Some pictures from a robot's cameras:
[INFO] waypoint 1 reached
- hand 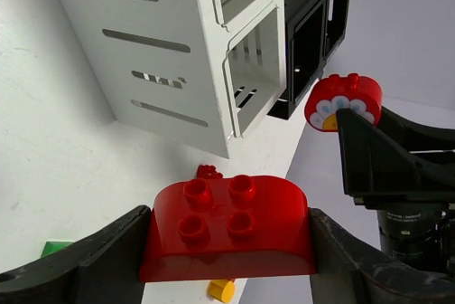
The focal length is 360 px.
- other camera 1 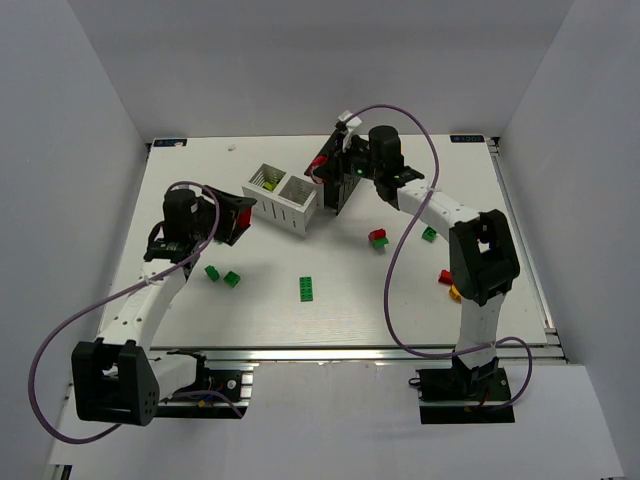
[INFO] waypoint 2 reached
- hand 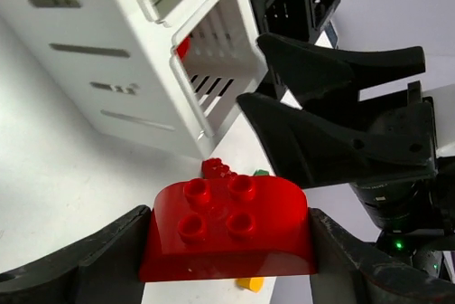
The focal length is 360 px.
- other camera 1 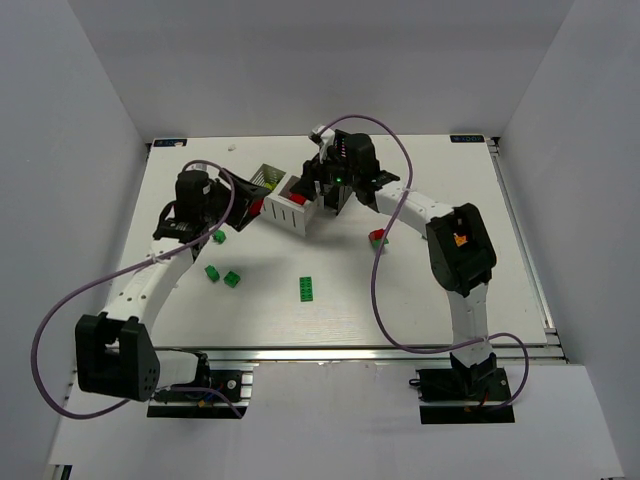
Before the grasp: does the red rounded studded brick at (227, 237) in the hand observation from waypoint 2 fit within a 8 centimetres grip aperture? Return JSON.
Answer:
{"result": true}
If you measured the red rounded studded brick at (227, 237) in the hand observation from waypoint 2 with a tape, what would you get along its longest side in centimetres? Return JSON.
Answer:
{"result_cm": 5.6}
